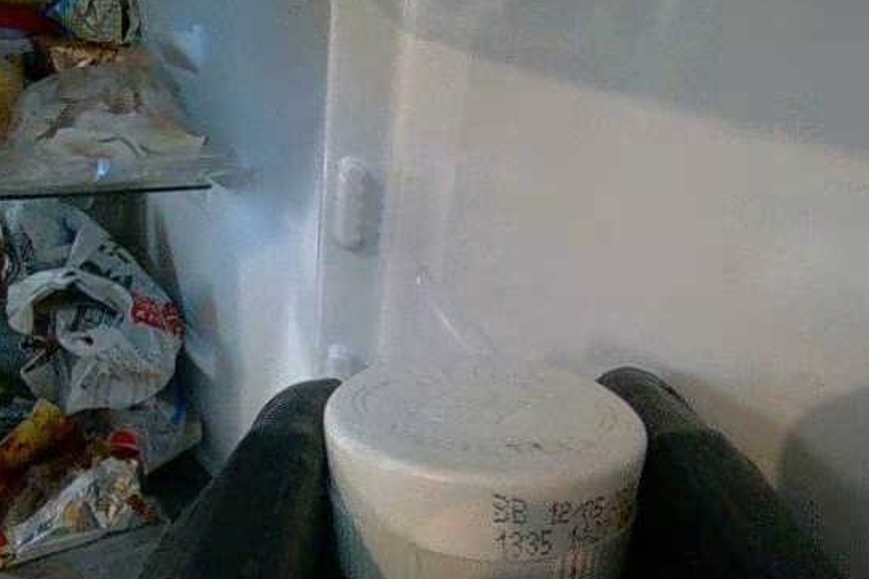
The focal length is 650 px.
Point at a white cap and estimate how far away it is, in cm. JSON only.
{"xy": [485, 476], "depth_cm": 6.0}
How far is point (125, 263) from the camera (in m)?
0.48
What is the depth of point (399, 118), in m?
0.24
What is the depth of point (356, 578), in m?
0.07
